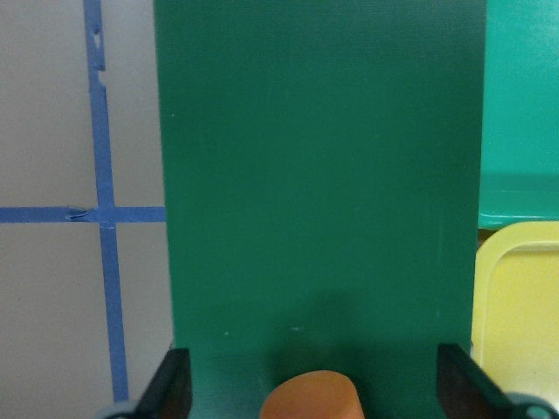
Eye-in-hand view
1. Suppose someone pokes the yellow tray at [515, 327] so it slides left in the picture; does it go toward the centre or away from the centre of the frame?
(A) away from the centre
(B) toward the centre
(B) toward the centre
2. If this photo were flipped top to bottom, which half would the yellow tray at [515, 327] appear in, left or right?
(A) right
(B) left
(A) right
